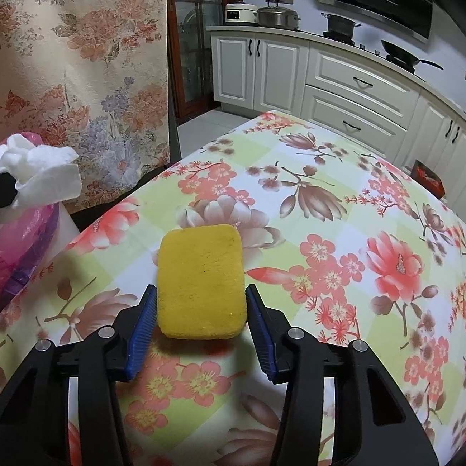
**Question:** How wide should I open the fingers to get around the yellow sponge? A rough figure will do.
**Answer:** 5 cm, roughly.

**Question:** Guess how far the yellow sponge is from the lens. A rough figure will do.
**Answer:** Maybe 12 cm.

